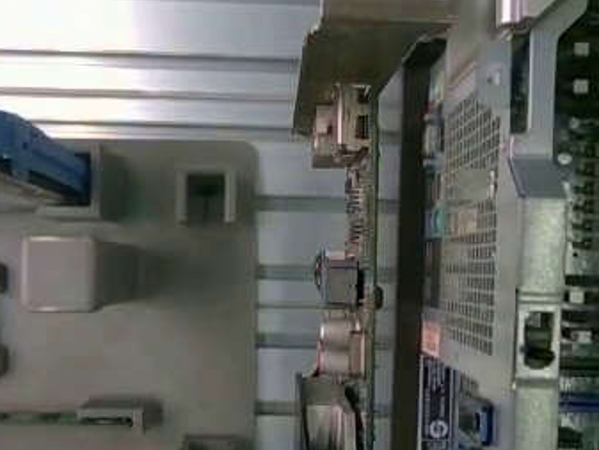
Could you estimate how far point [274, 353] is from the camera?

0.406 metres

Please report how much more distance separates the camera from point [57, 438] than from point [308, 401].

0.245 metres

Is point [150, 32] less than 0.2 metres away from where the picture was taken?

no

Distance of the silver bracket located at [365, 34] from the lens?

0.125 metres

Tell me if point [319, 401] is beyond 0.063 metres from the camera.

yes

What's the distance from my viewpoint to point [532, 278]?

0.242 metres

